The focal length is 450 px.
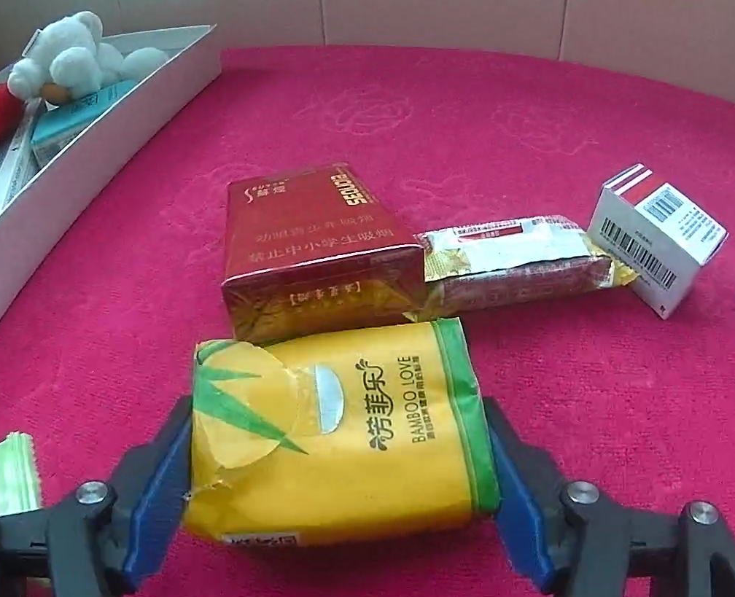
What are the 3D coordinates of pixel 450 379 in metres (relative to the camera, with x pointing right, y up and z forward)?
(0.020, -0.019, 0.106)

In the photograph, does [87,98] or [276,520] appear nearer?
[276,520]

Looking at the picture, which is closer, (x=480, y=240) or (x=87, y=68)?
(x=480, y=240)

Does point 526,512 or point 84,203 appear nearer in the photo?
point 526,512

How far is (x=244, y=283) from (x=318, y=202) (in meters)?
0.05

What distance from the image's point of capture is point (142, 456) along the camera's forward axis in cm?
8.5

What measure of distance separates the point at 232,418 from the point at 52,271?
0.14 meters

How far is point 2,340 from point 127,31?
1.096 feet

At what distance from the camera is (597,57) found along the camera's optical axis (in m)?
0.30

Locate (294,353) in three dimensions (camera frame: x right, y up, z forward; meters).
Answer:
(-0.018, -0.014, 0.110)

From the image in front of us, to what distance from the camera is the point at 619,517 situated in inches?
2.64

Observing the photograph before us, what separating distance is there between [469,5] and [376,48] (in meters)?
0.08

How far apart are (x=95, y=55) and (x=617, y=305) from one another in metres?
0.32

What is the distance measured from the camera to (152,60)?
243mm

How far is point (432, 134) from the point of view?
229mm

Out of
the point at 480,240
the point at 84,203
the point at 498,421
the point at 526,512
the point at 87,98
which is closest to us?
the point at 526,512

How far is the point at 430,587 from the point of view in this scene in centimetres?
9.8

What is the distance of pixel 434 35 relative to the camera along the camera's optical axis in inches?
12.31

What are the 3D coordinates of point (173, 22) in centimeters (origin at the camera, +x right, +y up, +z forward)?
(-17.1, 24.9, 32.3)

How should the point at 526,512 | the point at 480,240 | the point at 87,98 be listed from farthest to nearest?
the point at 87,98 > the point at 480,240 > the point at 526,512

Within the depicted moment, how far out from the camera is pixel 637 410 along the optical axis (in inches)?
4.96

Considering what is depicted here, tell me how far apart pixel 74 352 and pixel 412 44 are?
1.062 ft

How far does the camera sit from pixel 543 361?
0.14 meters
